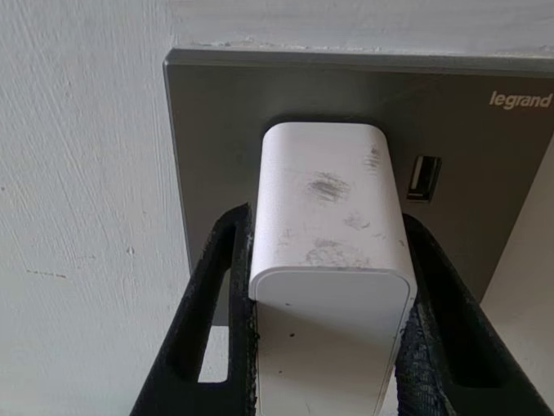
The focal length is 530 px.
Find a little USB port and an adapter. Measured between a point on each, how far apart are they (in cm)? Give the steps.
Little USB port: pixel (425, 179), depth ≈ 12.6 cm
Adapter: pixel (325, 224), depth ≈ 9.8 cm
Gap in the image plane ≈ 2.9 cm
Depth gap = 12.6 − 9.8 = 2.8 cm
Distance = √(gap in the image plane² + depth gap²) = √(2.9² + 2.8²) = 4.0 cm
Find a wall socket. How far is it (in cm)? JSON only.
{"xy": [484, 151], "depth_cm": 12.0}
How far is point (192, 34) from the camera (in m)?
0.11
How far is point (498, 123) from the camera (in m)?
0.12
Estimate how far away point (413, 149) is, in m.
0.12
